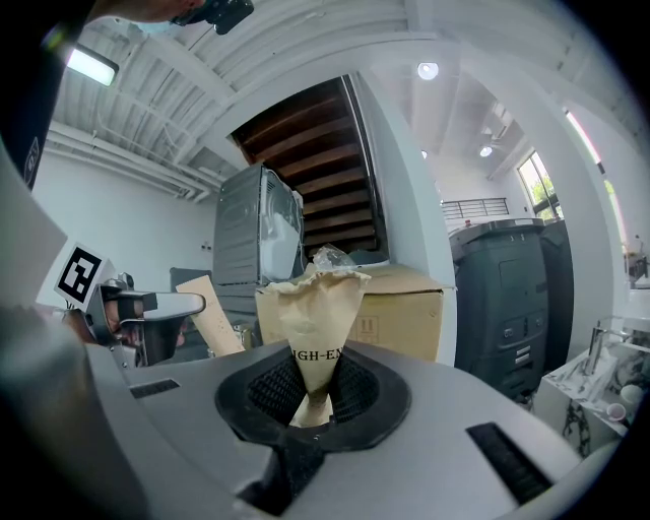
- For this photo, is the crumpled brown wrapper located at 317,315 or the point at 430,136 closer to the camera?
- the crumpled brown wrapper located at 317,315
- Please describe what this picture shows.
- A wide-angle view from a gripper shows a crumpled tan paper packet held at its dark tip, with a cardboard box, large grey bins and a white-walled room with a high ceiling in the background.
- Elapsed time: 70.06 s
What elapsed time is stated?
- The stated elapsed time is 70.06 seconds.
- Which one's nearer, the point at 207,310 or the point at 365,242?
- the point at 207,310
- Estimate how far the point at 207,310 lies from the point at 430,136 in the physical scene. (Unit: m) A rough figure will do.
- ~4.6 m
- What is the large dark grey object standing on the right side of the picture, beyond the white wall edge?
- A large plastic waste bin.
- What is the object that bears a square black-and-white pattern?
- A printed visual marker tag.
